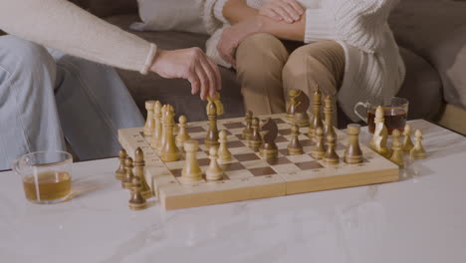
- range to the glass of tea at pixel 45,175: 148.8cm
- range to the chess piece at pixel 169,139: 157.9cm
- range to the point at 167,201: 143.5cm
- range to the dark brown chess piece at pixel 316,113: 172.4cm
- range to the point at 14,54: 185.8cm
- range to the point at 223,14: 234.1cm
